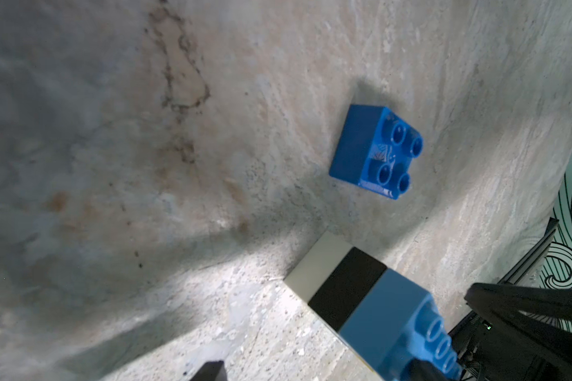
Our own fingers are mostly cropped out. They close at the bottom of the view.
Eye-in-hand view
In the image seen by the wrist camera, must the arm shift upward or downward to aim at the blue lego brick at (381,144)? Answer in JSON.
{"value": "up"}
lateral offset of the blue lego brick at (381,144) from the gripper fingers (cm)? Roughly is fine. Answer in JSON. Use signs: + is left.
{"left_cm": -3}
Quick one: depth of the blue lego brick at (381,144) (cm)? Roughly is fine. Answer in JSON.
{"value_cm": 12}
